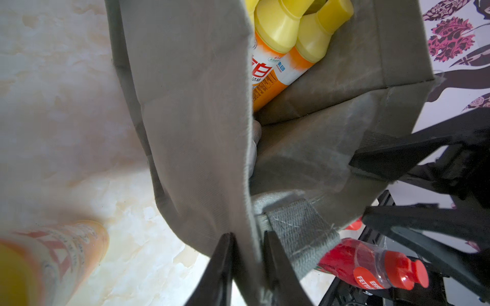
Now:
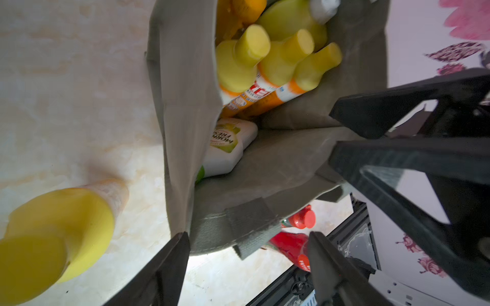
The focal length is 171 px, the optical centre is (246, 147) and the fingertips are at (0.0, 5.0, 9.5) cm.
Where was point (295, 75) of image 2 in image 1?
[297, 39]
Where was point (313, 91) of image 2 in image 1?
[319, 63]
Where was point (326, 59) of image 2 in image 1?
[336, 10]
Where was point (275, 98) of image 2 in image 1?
[275, 83]
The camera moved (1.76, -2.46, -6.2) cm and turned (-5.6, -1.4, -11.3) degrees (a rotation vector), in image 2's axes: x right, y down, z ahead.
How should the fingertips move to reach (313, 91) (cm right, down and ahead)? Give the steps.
Same point in image 1: (319, 63)
Lens distortion: small
Corrected for the turn = (319, 63) rotated by (5.6, 1.4, 11.3) degrees = (346, 58)
Parallax in x = 346 − 313 = 33 px
Pixels from centre = 346 − 246 = 100 px
Depth = (focal length × move right − pixels from centre × move ahead) / parallax = (171 × 1.76 − 100 × (-6.2)) / 33 = (300.96 − (-620)) / 33 = 920.96 / 33 = 27.9 cm
Right of the camera ≈ 10.7 cm
Down from the camera ≈ -8.5 cm
Offset = (right, down, depth) − fingertips = (10.7, -8.5, 27.9) − (0.0, 5.0, 9.5) = (10.7, -13.5, 18.4) cm
Would closing now pinch that exact spot? no
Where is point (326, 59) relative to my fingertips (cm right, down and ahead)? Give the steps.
Same point in image 1: (336, 10)
Lens distortion: small
Corrected for the turn = (336, 10) rotated by (5.6, 1.4, 11.3) degrees = (379, 1)
Parallax in y = 1 − 59 = -58 px
Pixels from centre = 1 − 147 = -146 px
Depth = (focal length × move down − pixels from centre × move ahead) / parallax = (171 × (-2.46) − (-146) × (-6.2)) / (-58) = (-420.66 − 905.2) / (-58) = -1325.86 / (-58) = 22.9 cm
Right of the camera ≈ 10.7 cm
Down from the camera ≈ -11.0 cm
Offset = (right, down, depth) − fingertips = (10.7, -11.0, 22.9) − (0.0, 5.0, 9.5) = (10.7, -16.0, 13.4) cm
Would closing now pinch that exact spot? no
